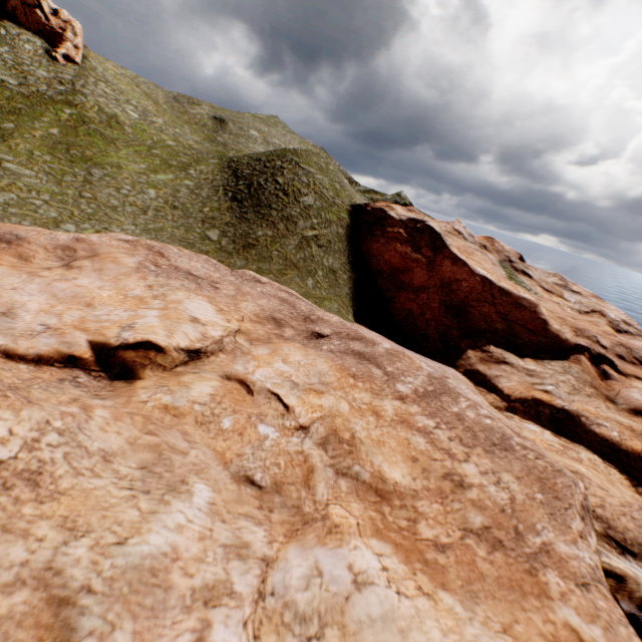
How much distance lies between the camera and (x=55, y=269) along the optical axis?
63.3ft

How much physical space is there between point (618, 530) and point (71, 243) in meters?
32.3

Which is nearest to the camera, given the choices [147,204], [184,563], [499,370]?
[184,563]

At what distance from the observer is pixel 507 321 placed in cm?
2848

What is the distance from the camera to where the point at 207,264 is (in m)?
24.0

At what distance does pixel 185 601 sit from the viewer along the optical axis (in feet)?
26.2

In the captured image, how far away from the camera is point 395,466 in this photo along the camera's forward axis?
504 inches

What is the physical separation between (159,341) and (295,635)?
39.1ft

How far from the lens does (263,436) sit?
13.3m

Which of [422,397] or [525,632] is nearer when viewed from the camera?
[525,632]

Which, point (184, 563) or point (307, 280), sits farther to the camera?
point (307, 280)

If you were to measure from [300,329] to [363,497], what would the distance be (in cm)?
1079

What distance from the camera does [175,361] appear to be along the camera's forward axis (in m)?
15.2

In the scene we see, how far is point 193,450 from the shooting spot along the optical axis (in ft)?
38.8

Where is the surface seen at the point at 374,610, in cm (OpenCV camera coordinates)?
(147, 791, 877)

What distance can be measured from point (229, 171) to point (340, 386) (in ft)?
98.7

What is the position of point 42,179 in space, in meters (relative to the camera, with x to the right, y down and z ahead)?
(-22.25, -11.34, 25.66)

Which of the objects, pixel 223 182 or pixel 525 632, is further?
pixel 223 182

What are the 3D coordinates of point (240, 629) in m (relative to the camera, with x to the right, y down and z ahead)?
(-2.00, 7.63, 7.94)

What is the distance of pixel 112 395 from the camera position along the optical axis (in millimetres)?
12695

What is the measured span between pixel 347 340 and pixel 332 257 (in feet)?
46.3

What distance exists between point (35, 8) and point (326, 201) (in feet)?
156

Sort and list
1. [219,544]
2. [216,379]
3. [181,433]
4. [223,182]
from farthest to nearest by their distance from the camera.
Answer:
[223,182], [216,379], [181,433], [219,544]
